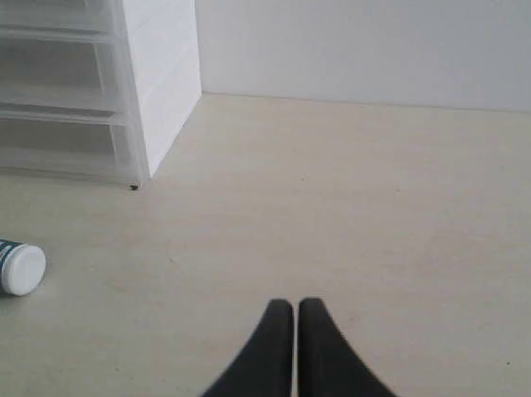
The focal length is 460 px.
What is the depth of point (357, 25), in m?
0.584
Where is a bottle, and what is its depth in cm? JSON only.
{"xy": [22, 259], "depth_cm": 31.4}
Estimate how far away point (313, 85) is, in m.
0.632
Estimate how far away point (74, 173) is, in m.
0.455
